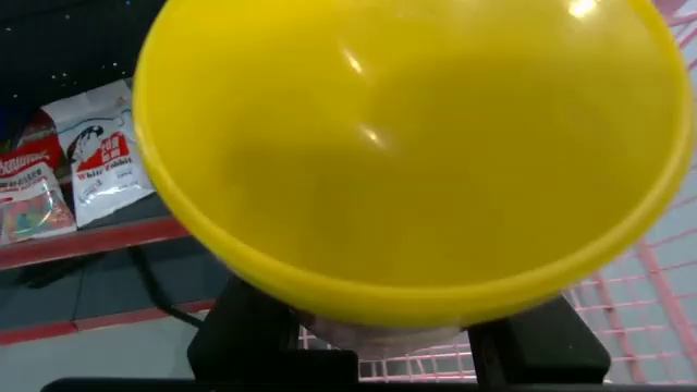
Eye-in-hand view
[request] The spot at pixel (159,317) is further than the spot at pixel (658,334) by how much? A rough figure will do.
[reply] 571 mm.
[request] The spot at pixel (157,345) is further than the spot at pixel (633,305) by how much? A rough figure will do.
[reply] 559 mm.
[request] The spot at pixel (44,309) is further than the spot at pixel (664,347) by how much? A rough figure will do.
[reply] 599 mm.
